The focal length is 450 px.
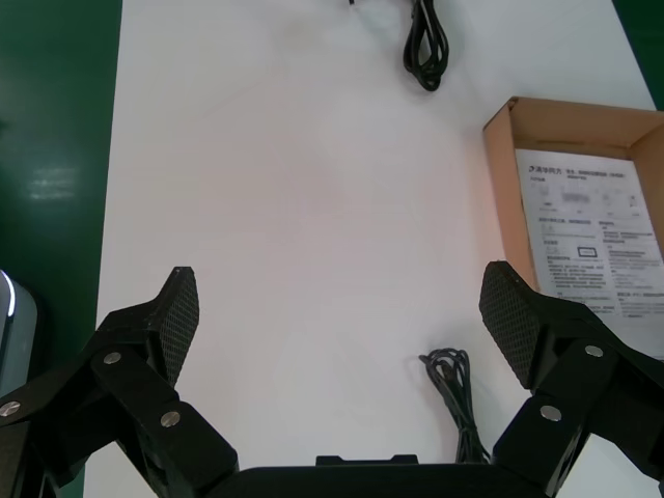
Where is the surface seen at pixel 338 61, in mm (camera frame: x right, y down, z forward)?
(6, -191, 462)

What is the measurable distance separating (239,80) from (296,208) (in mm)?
141

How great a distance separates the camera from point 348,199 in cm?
40.3

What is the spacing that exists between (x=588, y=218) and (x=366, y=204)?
235 millimetres

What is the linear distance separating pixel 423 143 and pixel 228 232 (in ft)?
0.698

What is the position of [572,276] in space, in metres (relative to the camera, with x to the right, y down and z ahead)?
(0.225, 0.026, 0.433)

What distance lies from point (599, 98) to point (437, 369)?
0.394 metres

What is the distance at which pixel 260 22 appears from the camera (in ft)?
1.500

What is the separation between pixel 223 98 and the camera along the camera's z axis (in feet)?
1.352

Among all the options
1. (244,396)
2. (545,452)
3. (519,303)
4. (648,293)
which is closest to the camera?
(545,452)

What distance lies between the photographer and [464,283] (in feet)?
1.318

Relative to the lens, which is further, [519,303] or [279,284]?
[279,284]

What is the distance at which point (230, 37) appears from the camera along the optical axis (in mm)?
440

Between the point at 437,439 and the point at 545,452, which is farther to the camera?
the point at 437,439

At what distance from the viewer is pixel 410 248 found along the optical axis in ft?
1.314

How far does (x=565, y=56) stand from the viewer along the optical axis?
552mm

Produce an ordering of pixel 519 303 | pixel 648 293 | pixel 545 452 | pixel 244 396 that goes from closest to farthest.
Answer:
pixel 545 452 < pixel 519 303 < pixel 244 396 < pixel 648 293

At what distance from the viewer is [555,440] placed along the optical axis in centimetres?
7.5

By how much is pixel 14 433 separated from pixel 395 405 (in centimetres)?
30.4

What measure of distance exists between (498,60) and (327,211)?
0.293m

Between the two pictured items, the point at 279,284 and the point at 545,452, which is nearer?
the point at 545,452

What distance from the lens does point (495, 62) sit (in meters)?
0.517

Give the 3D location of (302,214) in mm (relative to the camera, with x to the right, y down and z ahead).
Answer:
(-26, -30, 386)
